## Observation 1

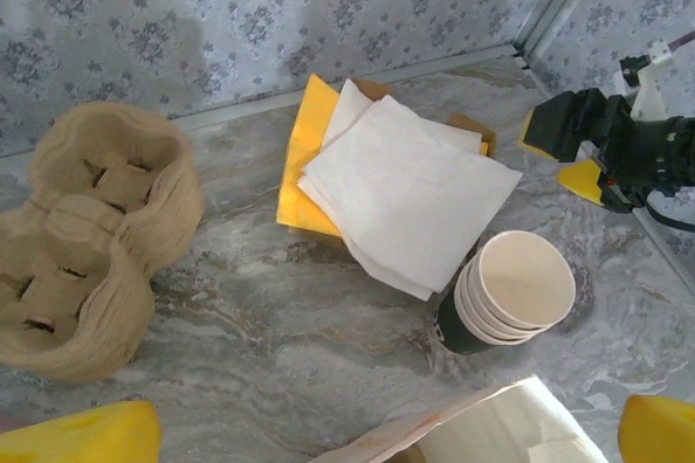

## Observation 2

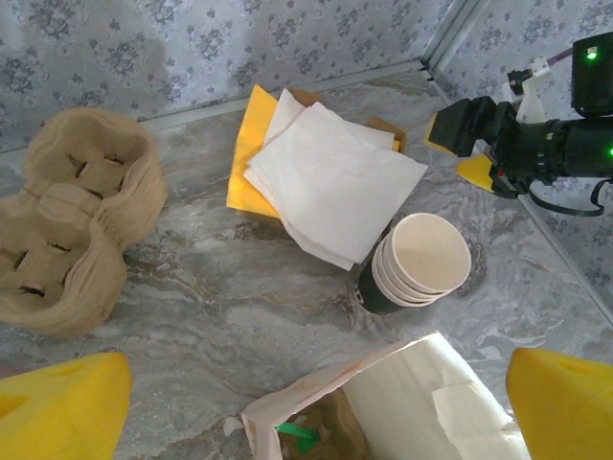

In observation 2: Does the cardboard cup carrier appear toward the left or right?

left

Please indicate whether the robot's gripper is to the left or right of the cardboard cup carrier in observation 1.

right

